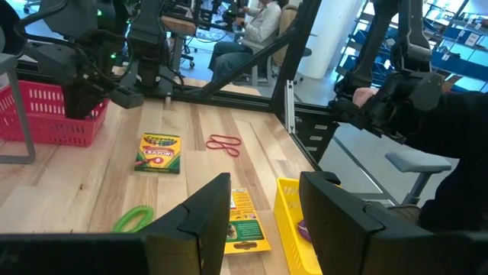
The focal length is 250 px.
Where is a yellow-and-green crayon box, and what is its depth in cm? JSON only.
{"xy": [160, 146], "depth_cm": 44.9}
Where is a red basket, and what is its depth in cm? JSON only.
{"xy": [55, 130], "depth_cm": 38.0}
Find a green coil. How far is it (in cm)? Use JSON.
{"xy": [141, 210], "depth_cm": 33.4}
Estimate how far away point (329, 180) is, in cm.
49.6
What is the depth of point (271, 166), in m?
0.51
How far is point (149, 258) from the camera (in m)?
0.04
